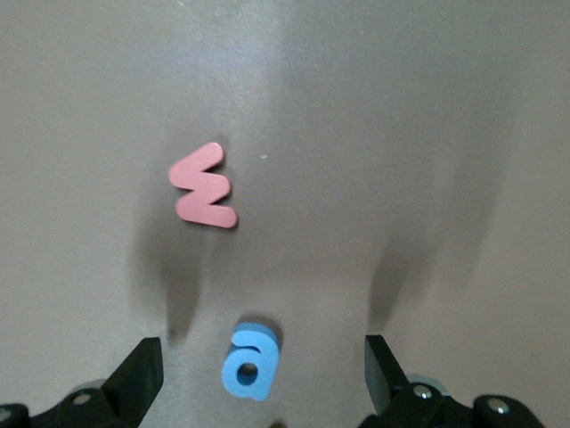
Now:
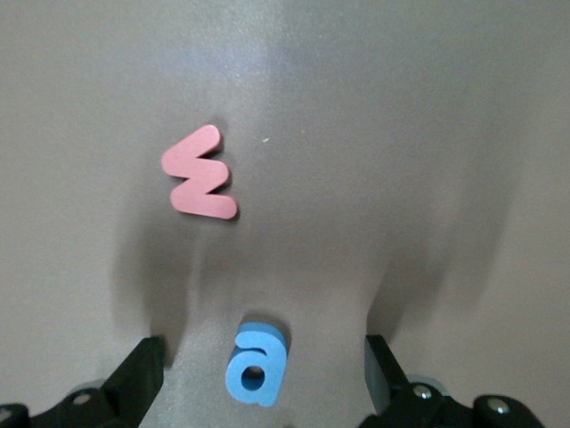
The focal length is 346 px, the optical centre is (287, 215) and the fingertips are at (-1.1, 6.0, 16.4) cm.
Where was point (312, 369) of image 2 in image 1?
[302, 367]
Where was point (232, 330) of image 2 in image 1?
[229, 329]
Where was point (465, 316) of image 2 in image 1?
[451, 304]
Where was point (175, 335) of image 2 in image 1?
[176, 334]
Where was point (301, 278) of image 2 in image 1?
[294, 283]
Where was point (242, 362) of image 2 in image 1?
[237, 359]
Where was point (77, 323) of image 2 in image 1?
[85, 321]
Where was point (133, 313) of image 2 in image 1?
[137, 312]
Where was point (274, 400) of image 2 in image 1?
[266, 395]
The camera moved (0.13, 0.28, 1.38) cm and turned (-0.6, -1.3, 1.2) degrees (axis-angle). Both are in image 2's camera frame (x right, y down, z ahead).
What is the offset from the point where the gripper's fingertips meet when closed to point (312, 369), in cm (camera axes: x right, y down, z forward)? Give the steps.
Same point in image 1: (302, 367)
Lens distortion: small
Corrected for the turn = (302, 367) rotated by (0.6, 1.3, -1.2) degrees = (313, 362)
Shift in y = 362 - 369 = -7 px, too small to triangulate
Estimated depth: about 15.3 cm
Right of the camera = (x - centre x) * depth / focal length = (312 - 287) * 15.3 / 346 = 1.1 cm
Down from the camera = (y - centre y) * depth / focal length = (369 - 215) * 15.3 / 346 = 6.8 cm
From the fingertips = (right, down, depth) - fingertips = (1.1, 6.8, 15.3) - (-1.1, 6.0, 16.4) = (2.2, 0.8, -1.1) cm
Between the fingers? maybe
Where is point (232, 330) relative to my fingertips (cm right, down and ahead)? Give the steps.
Same point in image 1: (229, 329)
Lens distortion: small
Corrected for the turn = (229, 329) rotated by (0.6, 1.3, -1.2) degrees = (240, 326)
Shift in x = 240 - 232 = 8 px, too small to triangulate
Estimated depth: about 14.9 cm
Right of the camera = (x - centre x) * depth / focal length = (232 - 287) * 14.9 / 346 = -2.4 cm
Down from the camera = (y - centre y) * depth / focal length = (330 - 215) * 14.9 / 346 = 5.0 cm
From the fingertips = (right, down, depth) - fingertips = (-2.4, 5.0, 14.9) - (-1.1, 6.0, 16.4) = (-1.3, -1.0, -1.5) cm
Between the fingers? maybe
